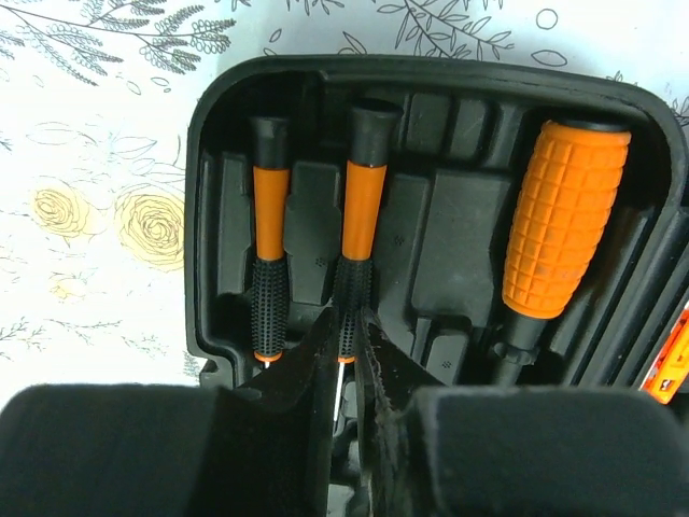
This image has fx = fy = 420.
1. After trading the spots of the large screwdriver at pixel column 573, row 177 and the small screwdriver at pixel column 377, row 117, which way would the small screwdriver at pixel column 377, row 117 have moved in the picture, left or right?
right
2. After a 90-degree counterclockwise rotation of the image, is the large screwdriver at pixel column 573, row 177 positioned below or above the small screwdriver at pixel column 377, row 117?
above
